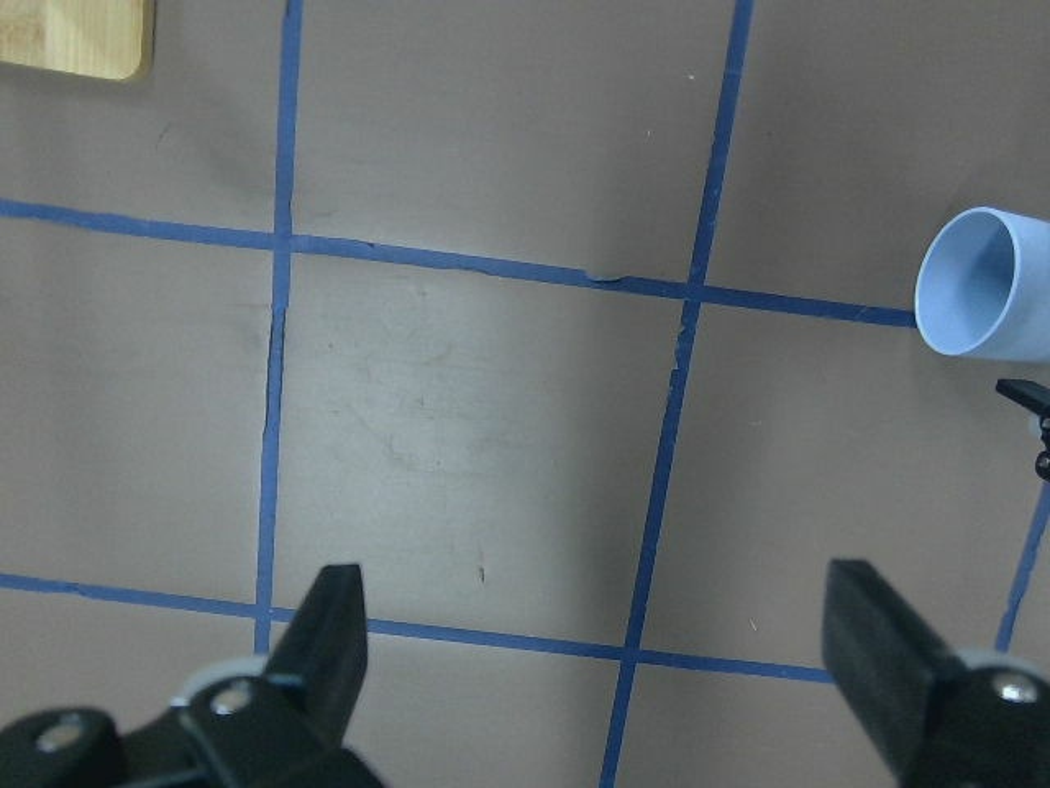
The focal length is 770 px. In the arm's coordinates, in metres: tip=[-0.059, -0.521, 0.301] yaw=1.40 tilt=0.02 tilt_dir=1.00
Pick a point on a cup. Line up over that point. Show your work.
Cup: at (981, 288)
Where the gripper would land: (561, 349)
Offset right in the picture ≈ 0.233 m
Offset up in the picture ≈ 0.033 m
Picture right, in the arm's axes = (cos(yaw), sin(yaw)) = (cos(1.40), sin(1.40)) = (0.170, 0.985)
Picture up, in the arm's axes = (-sin(yaw), cos(yaw)) = (-0.985, 0.170)
Move = offset right × picture right + offset up × picture up = 0.233 × (0.170, 0.985) + 0.033 × (-0.985, 0.170) = (0.007, 0.235) m
New position = tip + move = (-0.059, -0.521) + (0.007, 0.235) = (-0.052, -0.286) m
Length of the move = √(0.007² + 0.235²) = 0.235 m
Lined up already (within 0.02 m)? 0.235 ≥ 0.02, so no
